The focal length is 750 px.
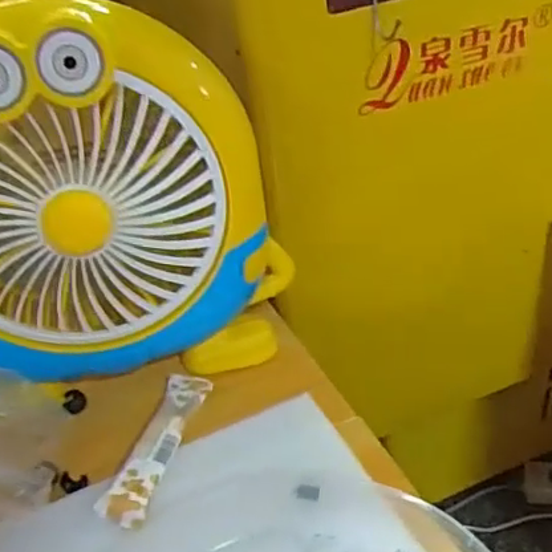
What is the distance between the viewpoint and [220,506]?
45.4cm

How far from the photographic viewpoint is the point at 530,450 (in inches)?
41.88

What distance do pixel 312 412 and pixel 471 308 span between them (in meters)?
0.29

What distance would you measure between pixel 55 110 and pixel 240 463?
0.25m

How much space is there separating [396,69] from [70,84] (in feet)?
0.79

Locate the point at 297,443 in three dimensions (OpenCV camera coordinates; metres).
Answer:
(0.014, 0.110, 0.488)

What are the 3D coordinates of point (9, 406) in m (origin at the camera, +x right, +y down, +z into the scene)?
(-0.174, 0.086, 0.489)

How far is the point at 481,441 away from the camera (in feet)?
3.25

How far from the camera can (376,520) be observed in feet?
1.44

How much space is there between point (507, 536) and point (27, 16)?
2.959 ft

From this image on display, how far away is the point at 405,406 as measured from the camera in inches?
31.07

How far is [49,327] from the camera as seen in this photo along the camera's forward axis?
54.1 centimetres

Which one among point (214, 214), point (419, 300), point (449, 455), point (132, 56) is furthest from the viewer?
point (449, 455)

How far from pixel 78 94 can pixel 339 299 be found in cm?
28.8

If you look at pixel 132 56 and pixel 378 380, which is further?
pixel 378 380

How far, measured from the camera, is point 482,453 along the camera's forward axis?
1.00 metres

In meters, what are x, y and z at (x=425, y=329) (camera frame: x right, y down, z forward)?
(0.145, 0.053, 0.728)

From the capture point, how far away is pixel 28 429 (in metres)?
0.50

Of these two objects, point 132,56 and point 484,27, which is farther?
point 484,27

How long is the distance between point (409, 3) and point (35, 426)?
395 millimetres

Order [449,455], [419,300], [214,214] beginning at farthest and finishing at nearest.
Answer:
[449,455]
[419,300]
[214,214]

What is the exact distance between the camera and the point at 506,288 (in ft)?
2.43
